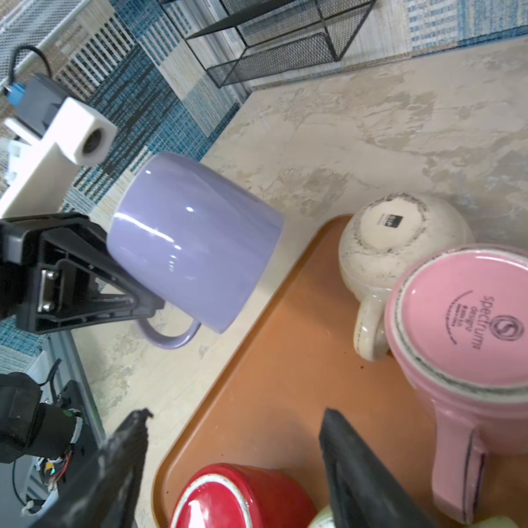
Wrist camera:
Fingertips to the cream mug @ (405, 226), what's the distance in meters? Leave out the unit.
0.197
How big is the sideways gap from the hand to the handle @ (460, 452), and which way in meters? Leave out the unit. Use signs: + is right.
+0.116
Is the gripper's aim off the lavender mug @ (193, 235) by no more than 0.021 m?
no
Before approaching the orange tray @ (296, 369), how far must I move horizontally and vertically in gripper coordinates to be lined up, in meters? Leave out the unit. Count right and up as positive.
[+0.067, -0.146]
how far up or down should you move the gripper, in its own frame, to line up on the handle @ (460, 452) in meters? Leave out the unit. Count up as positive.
-0.061
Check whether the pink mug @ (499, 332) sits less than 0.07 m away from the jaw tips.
no
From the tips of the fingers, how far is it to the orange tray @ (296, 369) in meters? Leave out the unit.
0.231
